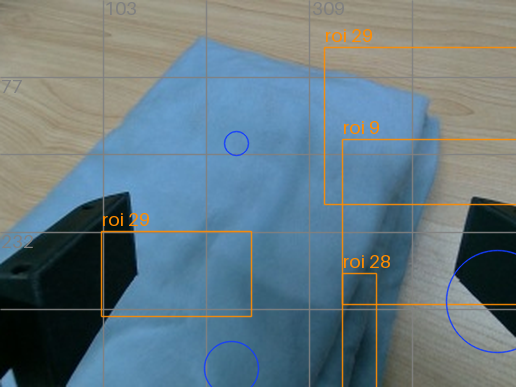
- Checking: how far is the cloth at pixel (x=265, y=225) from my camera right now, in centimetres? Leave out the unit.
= 13.8
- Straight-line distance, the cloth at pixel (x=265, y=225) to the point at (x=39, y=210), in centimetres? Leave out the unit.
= 11.5
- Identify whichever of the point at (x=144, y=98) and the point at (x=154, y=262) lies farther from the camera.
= point at (x=144, y=98)
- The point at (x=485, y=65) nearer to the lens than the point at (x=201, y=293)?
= no
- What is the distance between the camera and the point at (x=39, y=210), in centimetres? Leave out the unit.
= 17.2
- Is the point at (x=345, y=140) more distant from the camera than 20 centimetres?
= no
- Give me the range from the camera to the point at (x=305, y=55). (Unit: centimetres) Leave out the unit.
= 23.1
